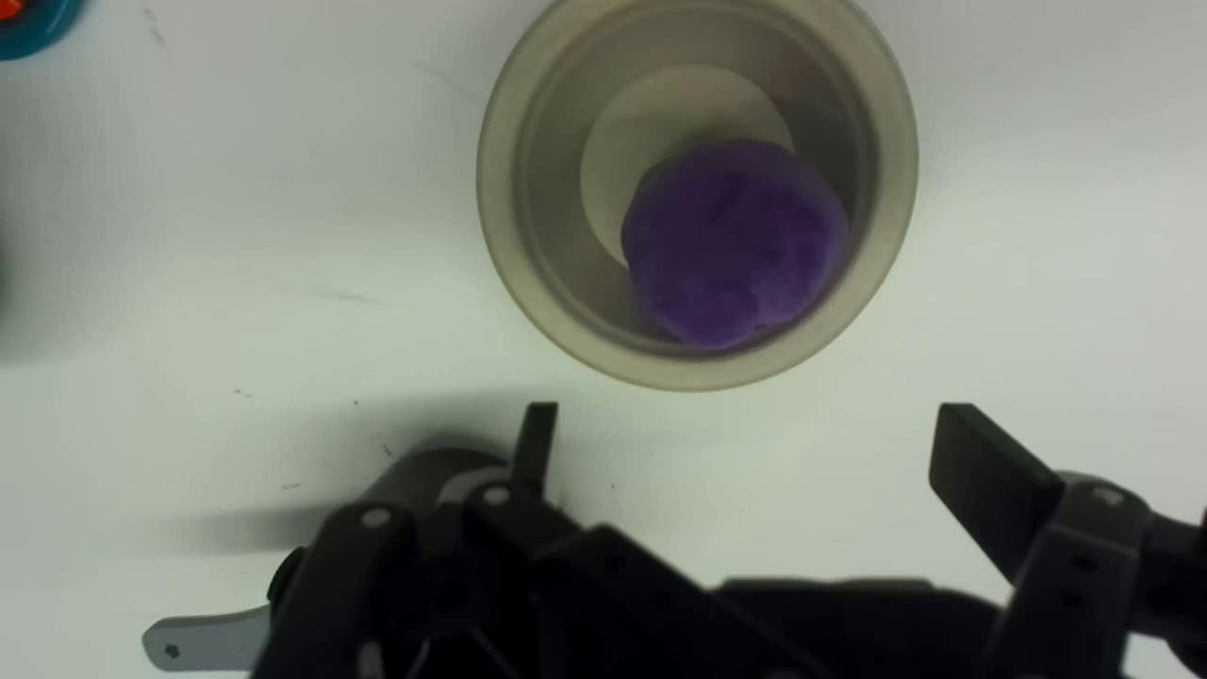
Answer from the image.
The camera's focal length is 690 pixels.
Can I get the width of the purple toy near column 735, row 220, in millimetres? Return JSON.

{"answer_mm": 69}

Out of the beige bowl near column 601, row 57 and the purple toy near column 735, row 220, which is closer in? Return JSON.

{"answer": "purple toy"}

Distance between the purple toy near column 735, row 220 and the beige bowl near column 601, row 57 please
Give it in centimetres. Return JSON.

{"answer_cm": 9.4}

